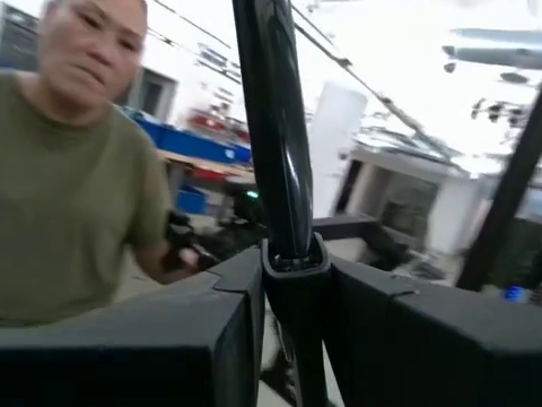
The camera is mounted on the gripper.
Could you check if the spot at (194, 157) is closer to the camera than 5 metres? (Y/N)
Y.

Could you check if the spot at (473, 31) is closer to the camera than 3 metres? (Y/N)
N.

Could you check if the spot at (499, 380) is closer to the camera than 0.06 metres? (Y/N)
Y.

